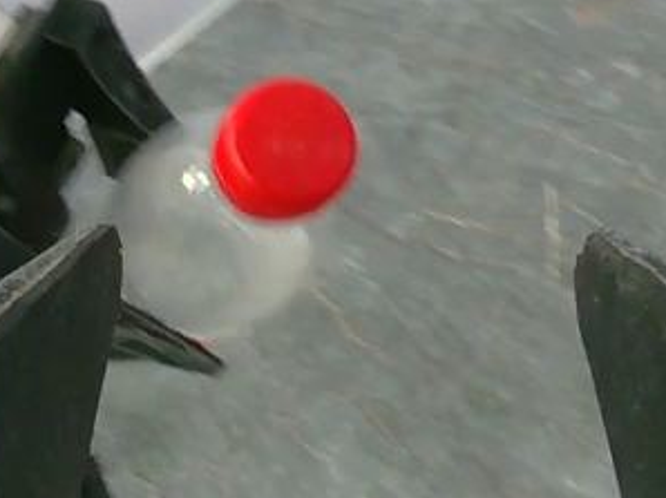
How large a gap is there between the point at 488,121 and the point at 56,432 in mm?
485

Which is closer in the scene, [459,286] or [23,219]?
[23,219]

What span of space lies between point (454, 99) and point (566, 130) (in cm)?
8.5

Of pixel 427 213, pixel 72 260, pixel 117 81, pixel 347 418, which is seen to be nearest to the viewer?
pixel 72 260

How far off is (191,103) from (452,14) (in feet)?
0.735

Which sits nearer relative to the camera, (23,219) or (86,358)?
(86,358)

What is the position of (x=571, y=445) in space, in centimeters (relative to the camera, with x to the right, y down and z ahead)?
(12.3, 10.0, 46.2)

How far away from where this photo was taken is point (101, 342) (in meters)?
0.145

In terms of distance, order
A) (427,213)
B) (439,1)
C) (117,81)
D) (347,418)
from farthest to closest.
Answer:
(439,1), (427,213), (347,418), (117,81)

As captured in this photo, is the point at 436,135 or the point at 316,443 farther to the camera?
the point at 436,135

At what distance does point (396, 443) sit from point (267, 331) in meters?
0.119

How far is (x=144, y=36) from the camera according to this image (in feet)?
2.675

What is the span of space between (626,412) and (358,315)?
0.424 m

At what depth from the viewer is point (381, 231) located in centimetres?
57.3

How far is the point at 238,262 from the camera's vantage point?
27.4cm

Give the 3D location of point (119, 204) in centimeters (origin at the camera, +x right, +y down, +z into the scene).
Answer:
(-6.9, -1.5, 28.7)

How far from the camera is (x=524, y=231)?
529mm

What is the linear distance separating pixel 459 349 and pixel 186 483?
18.4cm

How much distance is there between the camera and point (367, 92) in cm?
63.3

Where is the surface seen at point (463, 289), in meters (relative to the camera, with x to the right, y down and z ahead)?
(0.078, 0.023, 0.528)

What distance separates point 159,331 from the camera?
0.318m

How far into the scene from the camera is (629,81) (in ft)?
1.787

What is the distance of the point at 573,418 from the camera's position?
0.468 metres
